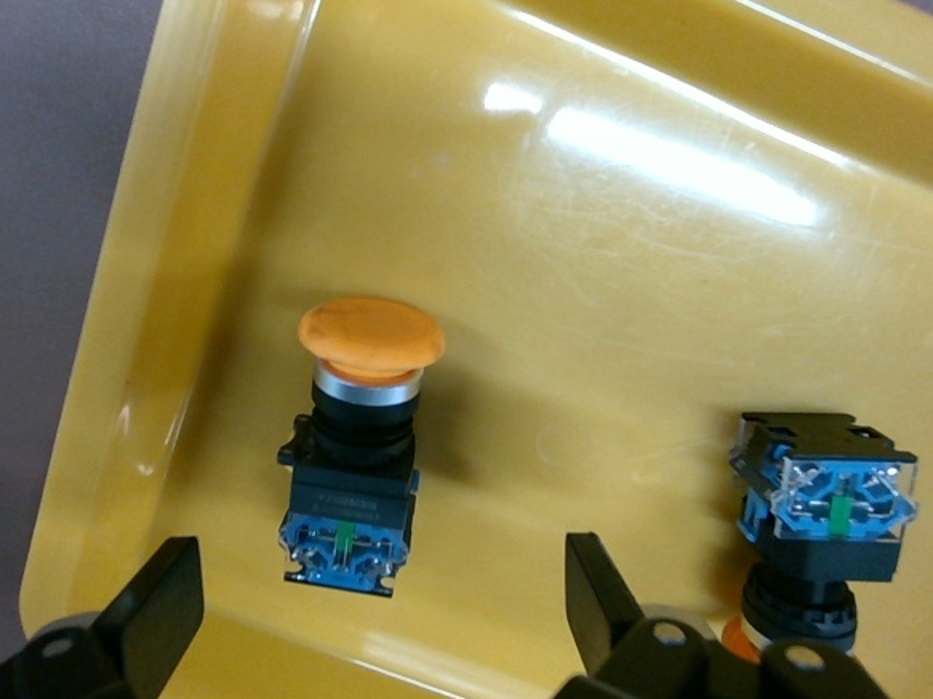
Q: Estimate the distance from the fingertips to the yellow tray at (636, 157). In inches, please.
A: 5.0 inches
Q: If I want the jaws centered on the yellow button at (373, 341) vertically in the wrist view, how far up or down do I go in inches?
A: up by 2.2 inches
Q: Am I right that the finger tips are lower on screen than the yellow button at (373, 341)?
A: yes
